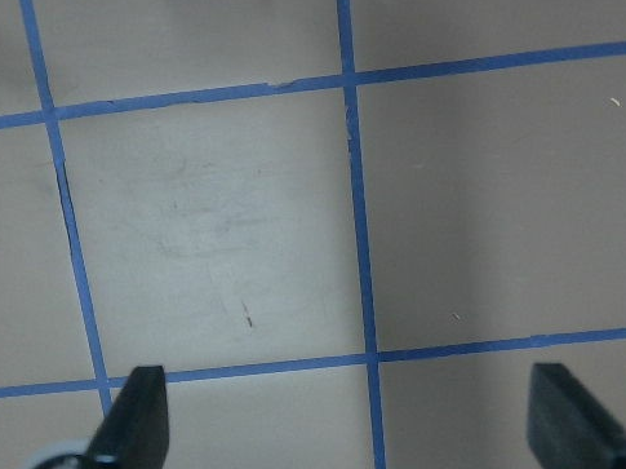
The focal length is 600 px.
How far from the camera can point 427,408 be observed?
54.1 centimetres

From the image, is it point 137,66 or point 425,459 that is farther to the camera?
point 425,459

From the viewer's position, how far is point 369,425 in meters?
0.544

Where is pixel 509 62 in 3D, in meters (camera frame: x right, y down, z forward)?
(0.151, -0.133, 0.467)

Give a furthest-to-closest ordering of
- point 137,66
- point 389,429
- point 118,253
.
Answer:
1. point 389,429
2. point 118,253
3. point 137,66

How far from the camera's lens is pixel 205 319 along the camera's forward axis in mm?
519

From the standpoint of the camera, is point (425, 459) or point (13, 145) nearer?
point (13, 145)

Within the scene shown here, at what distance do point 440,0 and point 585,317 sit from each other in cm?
28.9

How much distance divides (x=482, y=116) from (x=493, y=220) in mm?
85

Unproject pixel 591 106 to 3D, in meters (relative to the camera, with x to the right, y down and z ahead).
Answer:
(0.219, -0.100, 0.476)

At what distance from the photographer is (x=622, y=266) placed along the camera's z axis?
508 mm

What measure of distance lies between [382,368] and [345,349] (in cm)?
3.8

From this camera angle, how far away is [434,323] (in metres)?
0.520

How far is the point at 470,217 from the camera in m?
0.497

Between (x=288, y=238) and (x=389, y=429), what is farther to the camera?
(x=389, y=429)

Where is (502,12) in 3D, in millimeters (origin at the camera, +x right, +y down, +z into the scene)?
(144, -168, 457)

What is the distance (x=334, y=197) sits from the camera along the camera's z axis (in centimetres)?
49.2

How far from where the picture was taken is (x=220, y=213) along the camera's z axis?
49.5 cm

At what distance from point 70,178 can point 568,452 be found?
450 millimetres

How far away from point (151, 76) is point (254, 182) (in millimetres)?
115

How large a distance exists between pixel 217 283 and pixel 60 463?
414 millimetres

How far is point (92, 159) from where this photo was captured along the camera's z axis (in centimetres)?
48.4

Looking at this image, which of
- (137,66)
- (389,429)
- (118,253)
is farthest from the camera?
(389,429)
